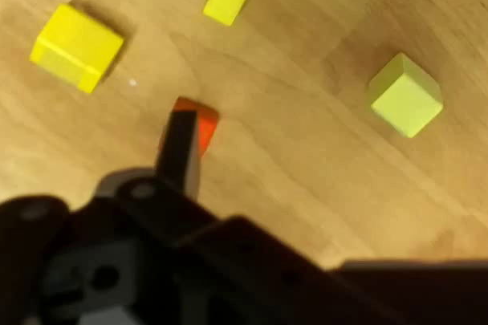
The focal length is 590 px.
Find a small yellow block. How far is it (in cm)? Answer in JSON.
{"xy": [79, 45], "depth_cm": 33.0}
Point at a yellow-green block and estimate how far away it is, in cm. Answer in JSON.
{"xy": [406, 101], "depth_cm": 34.4}
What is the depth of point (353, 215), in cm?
40.9
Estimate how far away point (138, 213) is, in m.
0.107
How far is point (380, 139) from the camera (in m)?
0.387
